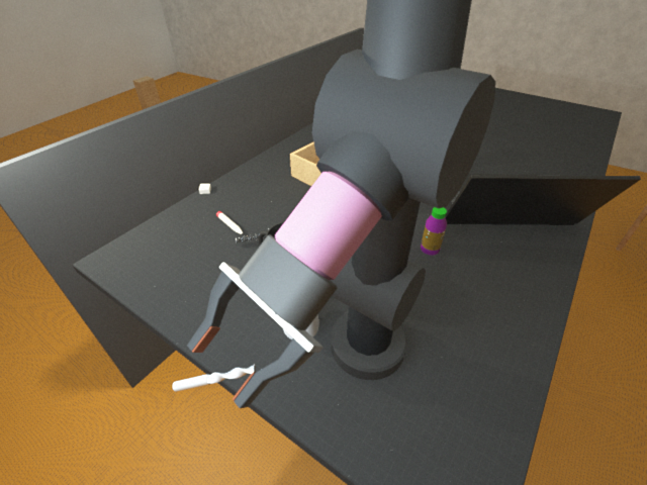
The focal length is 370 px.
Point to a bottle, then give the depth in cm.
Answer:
[434, 231], 83.9 cm

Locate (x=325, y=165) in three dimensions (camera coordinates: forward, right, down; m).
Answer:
(0.299, 0.001, -0.062)

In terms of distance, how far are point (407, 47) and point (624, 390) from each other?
188.7cm

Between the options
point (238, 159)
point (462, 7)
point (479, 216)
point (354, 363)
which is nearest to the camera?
point (462, 7)

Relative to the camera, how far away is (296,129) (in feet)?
5.891

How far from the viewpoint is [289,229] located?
296mm

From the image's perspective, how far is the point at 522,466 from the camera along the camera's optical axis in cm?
54.8

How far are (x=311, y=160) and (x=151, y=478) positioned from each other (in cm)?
123.8

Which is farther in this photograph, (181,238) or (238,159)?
(238,159)

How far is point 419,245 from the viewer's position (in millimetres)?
912

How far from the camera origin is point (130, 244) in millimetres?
921

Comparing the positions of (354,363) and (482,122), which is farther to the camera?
(354,363)

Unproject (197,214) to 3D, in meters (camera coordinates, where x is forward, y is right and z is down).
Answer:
(1.009, -0.342, -0.076)

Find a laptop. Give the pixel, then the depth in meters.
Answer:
(533, 198), 0.843 meters

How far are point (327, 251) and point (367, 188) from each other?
57mm

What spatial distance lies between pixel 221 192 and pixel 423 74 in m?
0.897

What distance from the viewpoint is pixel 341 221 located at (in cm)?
28.8

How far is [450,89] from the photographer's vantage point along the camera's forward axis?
0.259 meters

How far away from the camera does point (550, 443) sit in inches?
54.46
